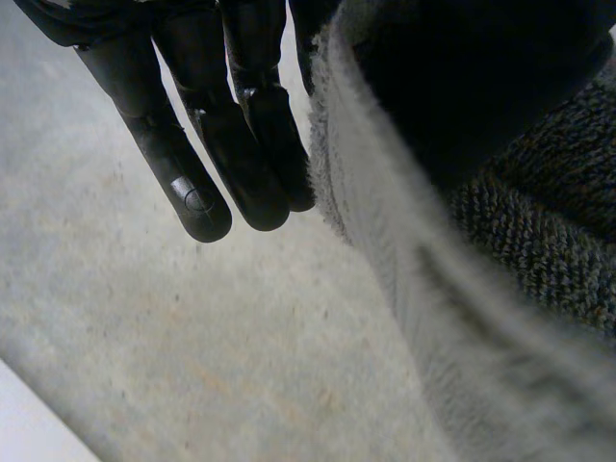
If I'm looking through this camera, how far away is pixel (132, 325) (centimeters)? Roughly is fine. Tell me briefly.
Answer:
The distance between the lens and pixel (132, 325) is 72cm.
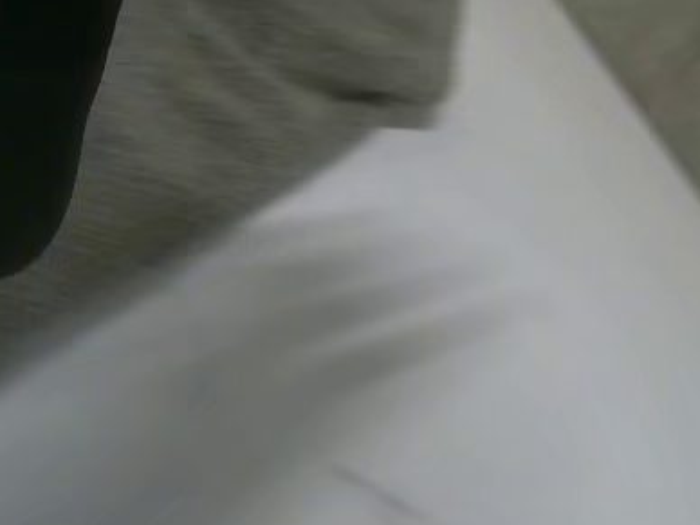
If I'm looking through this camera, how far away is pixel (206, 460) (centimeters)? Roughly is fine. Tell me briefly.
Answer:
The distance between the lens and pixel (206, 460) is 26cm.
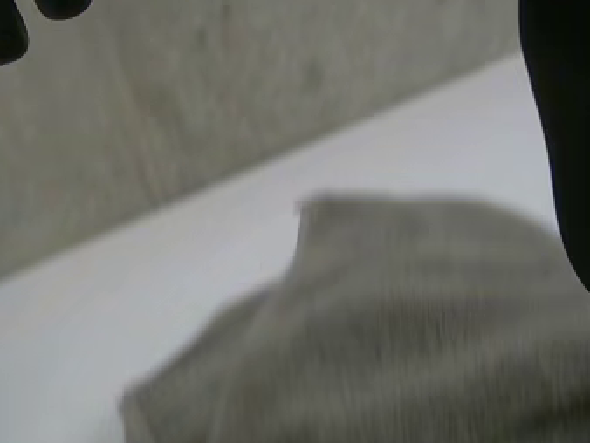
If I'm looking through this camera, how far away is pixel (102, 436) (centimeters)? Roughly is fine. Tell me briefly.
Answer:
The distance between the lens and pixel (102, 436) is 35cm.
